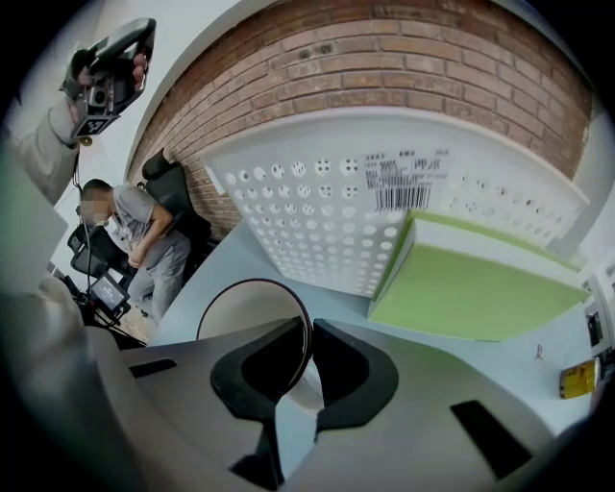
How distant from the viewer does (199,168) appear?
77.7cm

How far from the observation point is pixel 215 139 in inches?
23.08

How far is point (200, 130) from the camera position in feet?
1.844

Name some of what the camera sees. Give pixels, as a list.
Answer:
- pale cup [245,308]
- white perforated basket [384,203]
- seated person [135,232]
- black chair [168,184]
- green flat board [471,289]

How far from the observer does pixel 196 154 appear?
692 mm

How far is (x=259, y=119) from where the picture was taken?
465 millimetres

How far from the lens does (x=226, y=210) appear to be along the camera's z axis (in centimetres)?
95.6

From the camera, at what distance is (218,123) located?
0.516 metres

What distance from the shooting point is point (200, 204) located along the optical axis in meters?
1.021
